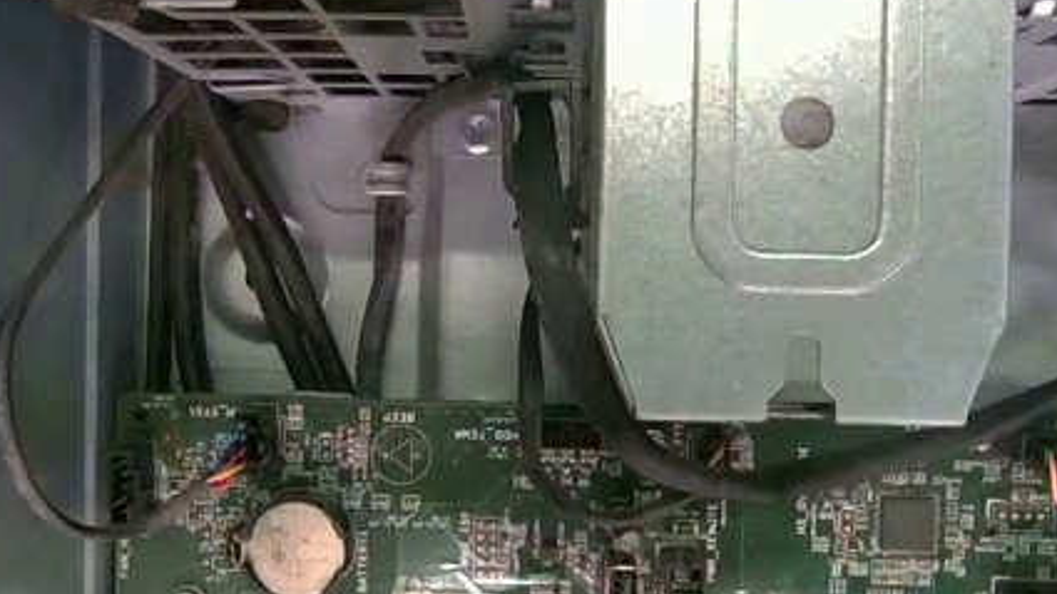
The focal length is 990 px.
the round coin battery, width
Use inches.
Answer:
0.8 in.
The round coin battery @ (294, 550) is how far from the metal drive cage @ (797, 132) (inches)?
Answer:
5.2 in.
